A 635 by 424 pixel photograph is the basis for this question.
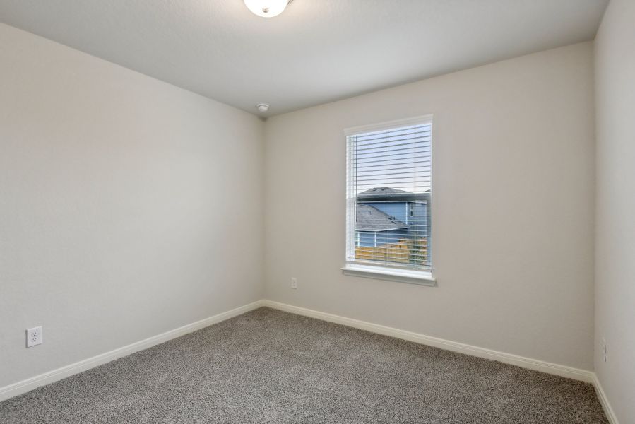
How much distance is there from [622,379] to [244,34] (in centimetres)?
290

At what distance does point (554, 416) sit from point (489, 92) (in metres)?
2.22

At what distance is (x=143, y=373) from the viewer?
7.70 ft

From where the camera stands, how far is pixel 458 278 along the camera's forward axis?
270 centimetres

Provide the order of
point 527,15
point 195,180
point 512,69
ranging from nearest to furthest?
point 527,15
point 512,69
point 195,180

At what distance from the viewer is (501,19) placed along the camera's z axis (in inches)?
77.3

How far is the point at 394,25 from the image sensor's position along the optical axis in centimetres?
204

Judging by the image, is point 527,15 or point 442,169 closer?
point 527,15

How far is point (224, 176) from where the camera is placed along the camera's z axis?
351cm

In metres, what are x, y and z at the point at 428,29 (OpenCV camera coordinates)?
(0.71, -1.17, 2.08)

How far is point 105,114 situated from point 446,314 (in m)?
3.19

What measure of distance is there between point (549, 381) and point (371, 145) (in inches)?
91.7

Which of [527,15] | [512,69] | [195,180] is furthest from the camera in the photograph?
[195,180]

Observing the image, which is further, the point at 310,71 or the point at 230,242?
the point at 230,242

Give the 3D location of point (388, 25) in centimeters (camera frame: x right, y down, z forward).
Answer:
(44, -117, 204)

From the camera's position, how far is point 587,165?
2.20 m

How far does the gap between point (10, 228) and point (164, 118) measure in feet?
4.63

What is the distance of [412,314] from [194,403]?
1.88m

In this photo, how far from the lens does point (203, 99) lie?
3.28 meters

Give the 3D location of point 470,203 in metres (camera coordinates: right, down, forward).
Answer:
(1.24, -0.07, 2.64)

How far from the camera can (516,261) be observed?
8.01 feet

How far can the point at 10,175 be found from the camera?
81.0 inches

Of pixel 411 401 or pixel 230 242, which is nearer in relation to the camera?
pixel 411 401
